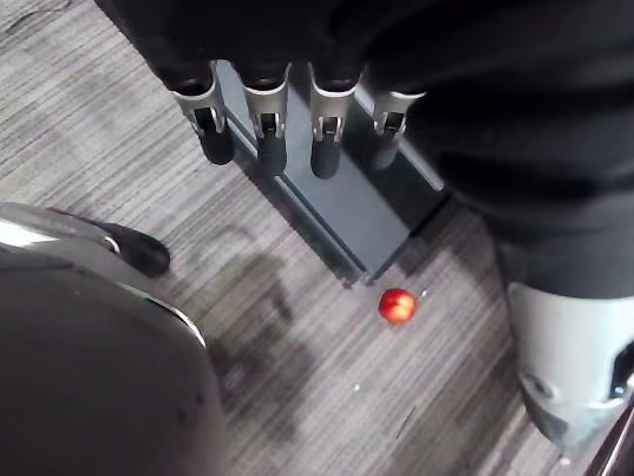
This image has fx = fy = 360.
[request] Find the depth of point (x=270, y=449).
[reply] 57.7cm
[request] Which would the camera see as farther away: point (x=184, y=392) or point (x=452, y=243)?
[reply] point (x=452, y=243)
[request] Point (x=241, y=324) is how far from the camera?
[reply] 58.7cm
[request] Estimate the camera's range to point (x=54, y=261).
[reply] 18.2cm
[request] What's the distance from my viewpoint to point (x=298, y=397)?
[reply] 60.0cm
